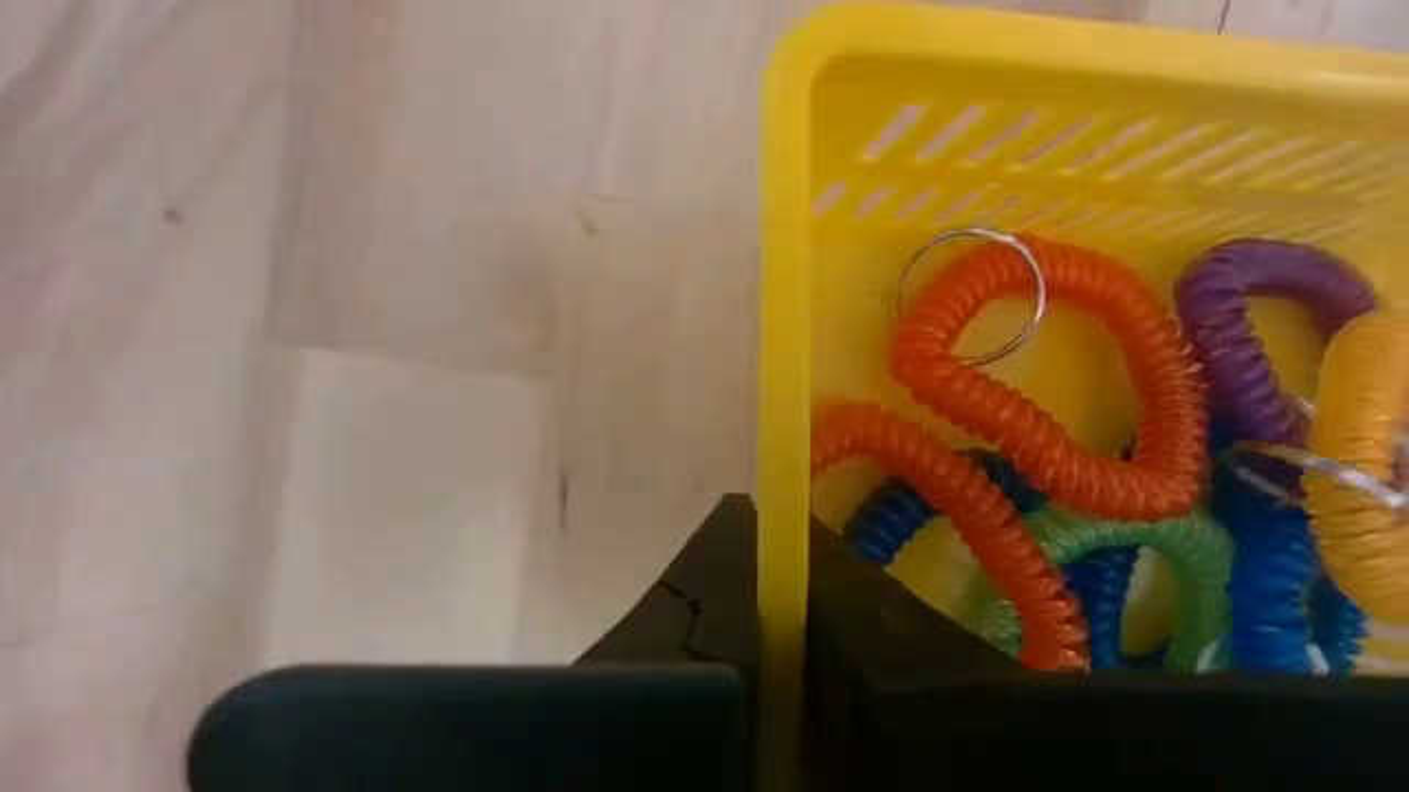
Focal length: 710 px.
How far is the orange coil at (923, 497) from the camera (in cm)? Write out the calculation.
Real size ≈ 5.3 cm
Opposite edges: (825, 409), (1086, 642)
Size in the image = √((1086 - 825)² + (642 - 409)²) = 350 px
Distance = focal length × real size / size in the image = 710 × 5.3 / 350 = 10.8 cm
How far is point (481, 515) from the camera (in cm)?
12.5
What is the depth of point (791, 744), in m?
0.072
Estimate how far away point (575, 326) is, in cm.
12.3
